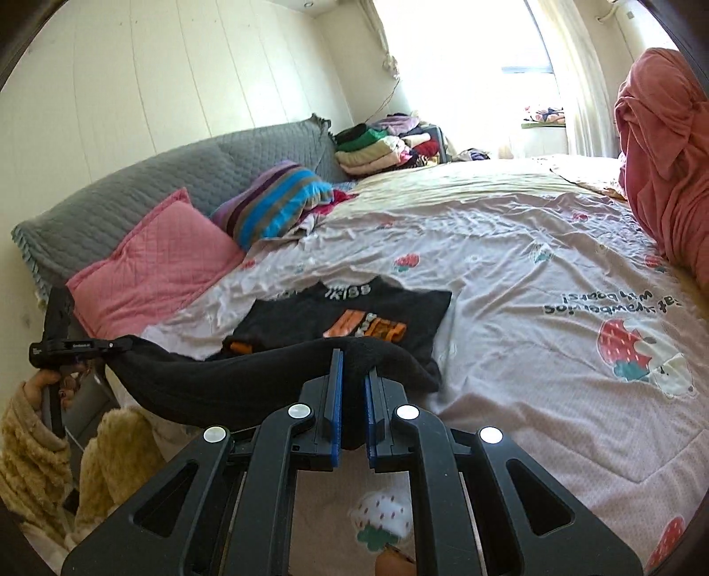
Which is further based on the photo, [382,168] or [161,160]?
[382,168]

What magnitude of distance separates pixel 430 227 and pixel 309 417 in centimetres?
69.4

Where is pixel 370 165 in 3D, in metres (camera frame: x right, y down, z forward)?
(0.139, -0.956, 1.909)

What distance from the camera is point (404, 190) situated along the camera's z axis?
120.7 centimetres

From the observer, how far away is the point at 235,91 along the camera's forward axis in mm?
1371

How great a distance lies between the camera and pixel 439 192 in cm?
102.7

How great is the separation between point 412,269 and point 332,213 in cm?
74.0

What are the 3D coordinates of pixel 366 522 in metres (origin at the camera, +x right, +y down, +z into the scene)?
(0.012, 0.190, 0.164)

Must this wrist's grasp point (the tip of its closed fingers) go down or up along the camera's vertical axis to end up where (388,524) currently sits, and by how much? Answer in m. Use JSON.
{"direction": "down", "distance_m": 0.149}

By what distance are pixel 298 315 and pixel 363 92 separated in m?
2.93

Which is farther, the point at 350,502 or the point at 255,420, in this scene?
the point at 350,502

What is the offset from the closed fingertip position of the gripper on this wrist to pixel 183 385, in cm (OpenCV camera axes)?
(-12.4, 3.2, 3.3)

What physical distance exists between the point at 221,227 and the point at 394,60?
2494 mm

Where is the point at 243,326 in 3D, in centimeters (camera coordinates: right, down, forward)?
(-21.6, 7.0, 50.8)

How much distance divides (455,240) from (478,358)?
37.0 cm

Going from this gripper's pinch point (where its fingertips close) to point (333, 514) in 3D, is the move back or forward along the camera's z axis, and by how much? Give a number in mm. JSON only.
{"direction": "forward", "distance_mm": 50}

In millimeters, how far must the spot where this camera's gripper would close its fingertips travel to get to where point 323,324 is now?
323

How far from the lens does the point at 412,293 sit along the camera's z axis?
18.32 inches

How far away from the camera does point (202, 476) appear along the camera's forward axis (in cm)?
4.7

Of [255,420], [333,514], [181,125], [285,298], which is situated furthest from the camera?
[181,125]

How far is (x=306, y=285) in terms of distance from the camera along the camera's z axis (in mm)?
620

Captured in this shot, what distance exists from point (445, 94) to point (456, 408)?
9.832 feet

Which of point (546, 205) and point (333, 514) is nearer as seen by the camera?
point (333, 514)

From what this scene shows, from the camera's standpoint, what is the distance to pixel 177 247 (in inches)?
33.01

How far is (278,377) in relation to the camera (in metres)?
0.15

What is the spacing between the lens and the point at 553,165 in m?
1.02

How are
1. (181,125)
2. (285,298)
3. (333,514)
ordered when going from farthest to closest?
(181,125) → (285,298) → (333,514)
